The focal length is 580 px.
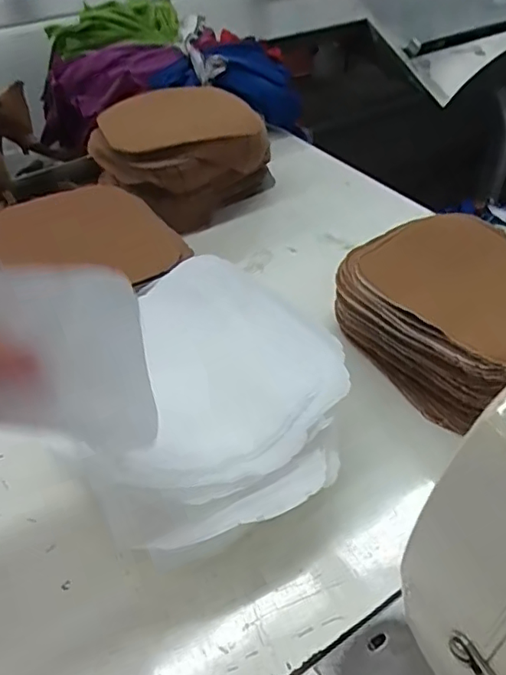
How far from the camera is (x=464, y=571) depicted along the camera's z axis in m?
0.135

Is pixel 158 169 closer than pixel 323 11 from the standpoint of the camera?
Yes

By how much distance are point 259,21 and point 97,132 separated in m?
0.691

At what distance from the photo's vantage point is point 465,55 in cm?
110.4

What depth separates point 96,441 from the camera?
0.981 feet

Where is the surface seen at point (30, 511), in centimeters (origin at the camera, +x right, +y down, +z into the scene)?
(-13.0, 10.1, 33.9)

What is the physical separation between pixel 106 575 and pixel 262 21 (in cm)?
107.9

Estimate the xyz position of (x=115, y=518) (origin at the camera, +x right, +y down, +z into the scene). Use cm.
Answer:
(-6.6, 8.7, 28.1)

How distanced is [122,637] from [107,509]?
65mm

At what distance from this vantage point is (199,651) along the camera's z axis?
0.928 feet

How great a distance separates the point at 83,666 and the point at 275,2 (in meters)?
1.133

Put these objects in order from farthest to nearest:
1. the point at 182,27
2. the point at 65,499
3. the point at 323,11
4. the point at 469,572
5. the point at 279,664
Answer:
the point at 323,11 → the point at 182,27 → the point at 65,499 → the point at 279,664 → the point at 469,572

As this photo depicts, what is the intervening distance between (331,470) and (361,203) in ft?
1.193

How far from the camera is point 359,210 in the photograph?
23.57 inches

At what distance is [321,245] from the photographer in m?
0.559

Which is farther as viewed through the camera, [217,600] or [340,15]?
[340,15]

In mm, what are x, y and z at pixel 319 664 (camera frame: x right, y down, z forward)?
(31, 155, 281)

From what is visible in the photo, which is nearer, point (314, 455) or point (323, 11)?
point (314, 455)

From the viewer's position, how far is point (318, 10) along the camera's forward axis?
1.090m

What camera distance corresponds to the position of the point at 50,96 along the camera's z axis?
25.74 inches

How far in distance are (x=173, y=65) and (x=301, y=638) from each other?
1.931ft

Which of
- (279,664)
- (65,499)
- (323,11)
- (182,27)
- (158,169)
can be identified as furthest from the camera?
(323,11)

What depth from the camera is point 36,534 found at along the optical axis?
328 mm
